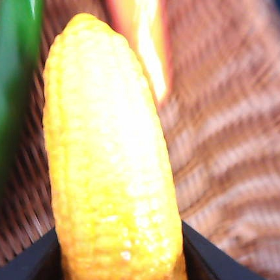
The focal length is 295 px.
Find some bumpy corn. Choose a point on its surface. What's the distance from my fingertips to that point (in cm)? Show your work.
Where the fingertips would meet: at (125, 227), depth ≈ 12.3 cm
Bumpy corn: at (112, 183), depth ≈ 8.4 cm
Ahead = object depth - fingertip depth = 8.4 - 12.3 = -3.9 cm
Right of the fingertips ≈ -0.4 cm
Down from the fingertips ≈ -2.2 cm
Distance = √(ahead² + right² + down²) = √((-3.9)² + (-0.4)² + (-2.2)²) = 4.5 cm
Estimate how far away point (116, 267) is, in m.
0.080
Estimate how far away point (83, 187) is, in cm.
8.5
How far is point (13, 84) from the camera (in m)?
0.148
